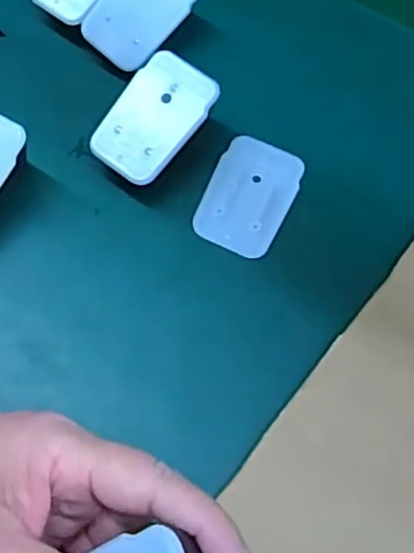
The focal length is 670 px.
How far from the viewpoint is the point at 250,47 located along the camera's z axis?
1.365ft

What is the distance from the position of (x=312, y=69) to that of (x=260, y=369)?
191 millimetres

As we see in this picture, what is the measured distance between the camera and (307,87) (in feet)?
1.341

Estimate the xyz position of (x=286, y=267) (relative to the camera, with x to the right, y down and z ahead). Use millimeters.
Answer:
(41, -6, 363)

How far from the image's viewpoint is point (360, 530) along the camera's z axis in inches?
12.37

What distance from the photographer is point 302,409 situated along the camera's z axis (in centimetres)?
33.5

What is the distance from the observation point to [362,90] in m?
0.412

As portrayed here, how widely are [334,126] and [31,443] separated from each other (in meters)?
0.266

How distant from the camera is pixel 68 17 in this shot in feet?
1.265

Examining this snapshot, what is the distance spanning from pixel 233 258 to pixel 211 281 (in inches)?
0.69

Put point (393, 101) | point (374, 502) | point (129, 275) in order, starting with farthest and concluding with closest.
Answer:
point (393, 101) → point (129, 275) → point (374, 502)

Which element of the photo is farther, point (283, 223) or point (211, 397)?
point (283, 223)

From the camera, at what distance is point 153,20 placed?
38.0cm

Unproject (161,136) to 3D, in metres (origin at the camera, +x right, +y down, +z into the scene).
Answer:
(-0.024, -0.075, 0.350)

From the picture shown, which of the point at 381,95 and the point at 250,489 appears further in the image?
the point at 381,95

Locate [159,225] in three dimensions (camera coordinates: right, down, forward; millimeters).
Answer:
(-26, -28, 368)

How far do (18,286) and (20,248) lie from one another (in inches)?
0.86

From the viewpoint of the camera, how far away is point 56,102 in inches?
15.44

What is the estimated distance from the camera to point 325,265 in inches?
14.33

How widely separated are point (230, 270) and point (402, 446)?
11.7cm

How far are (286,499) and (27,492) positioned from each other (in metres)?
0.137

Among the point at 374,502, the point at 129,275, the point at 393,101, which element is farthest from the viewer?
the point at 393,101

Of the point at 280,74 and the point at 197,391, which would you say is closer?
the point at 197,391
